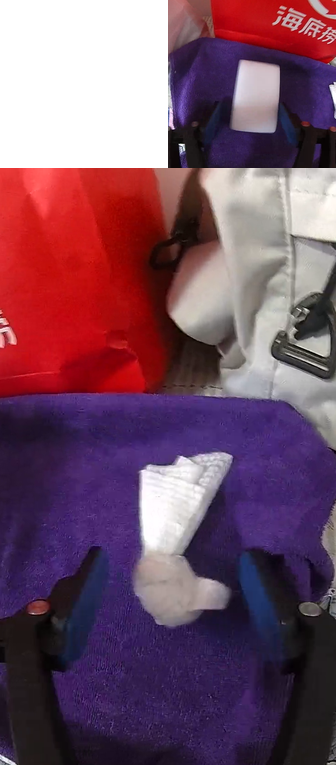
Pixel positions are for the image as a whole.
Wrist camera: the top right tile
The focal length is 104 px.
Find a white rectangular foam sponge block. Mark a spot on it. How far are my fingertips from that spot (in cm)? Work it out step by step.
Where the fingertips would meet: pixel (250, 103), depth: about 13.1 cm
White rectangular foam sponge block: pixel (256, 95), depth: about 11.0 cm
Ahead = object depth - fingertip depth = 11.0 - 13.1 = -2.1 cm
Right of the fingertips: about 0.8 cm
Down from the fingertips: about -1.4 cm
Straight-line distance = sqrt(ahead^2 + right^2 + down^2) = sqrt((-2.1)^2 + 0.8^2 + (-1.4)^2) = 2.6 cm
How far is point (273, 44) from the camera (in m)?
0.132
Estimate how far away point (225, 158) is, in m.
0.102
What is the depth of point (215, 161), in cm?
9.6
